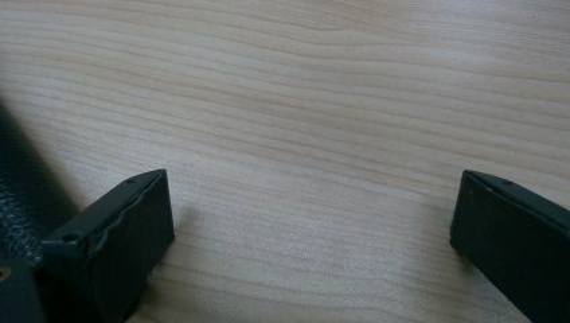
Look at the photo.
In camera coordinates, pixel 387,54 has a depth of 13.1 cm.
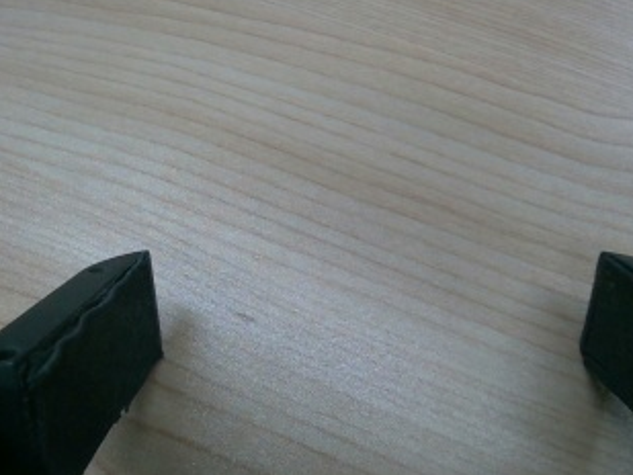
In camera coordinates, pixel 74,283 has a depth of 7.0 cm.
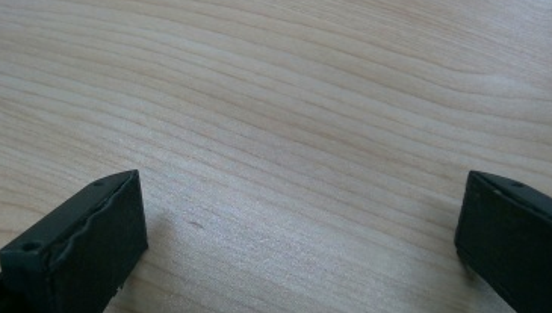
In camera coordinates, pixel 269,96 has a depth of 12.0 cm.
